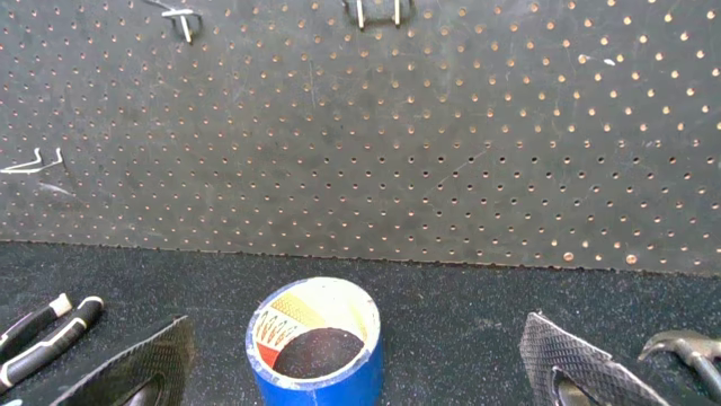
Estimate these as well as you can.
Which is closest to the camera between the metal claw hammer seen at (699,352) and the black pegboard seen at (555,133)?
The metal claw hammer.
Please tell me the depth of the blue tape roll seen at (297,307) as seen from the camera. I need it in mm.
About 268 mm.
